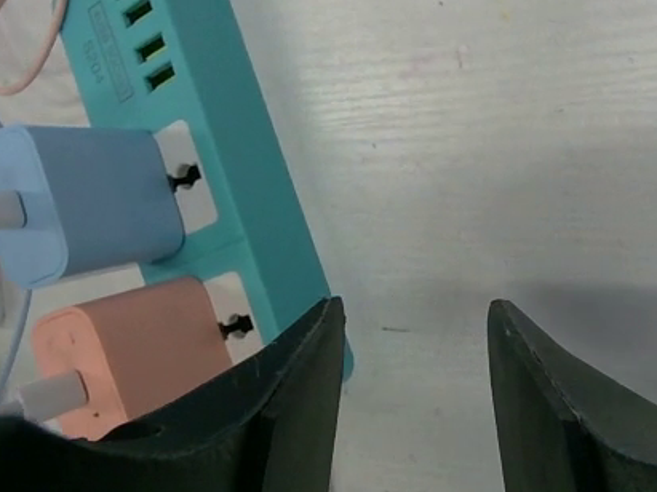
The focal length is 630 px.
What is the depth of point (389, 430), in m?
0.212
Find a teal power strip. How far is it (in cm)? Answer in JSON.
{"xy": [149, 34], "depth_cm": 19.3}
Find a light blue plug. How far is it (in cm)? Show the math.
Position in the image: (93, 186)
Opposite edges: (61, 127), (94, 271)
Size in the image = sqrt((94 - 61)^2 + (271 - 127)^2) = 148 px
True size: about 4.0 cm
Depth = focal length * true size / size in the image = 630 * 4.0 / 148 = 17.0 cm
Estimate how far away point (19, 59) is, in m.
0.264
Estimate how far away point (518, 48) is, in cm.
17.5
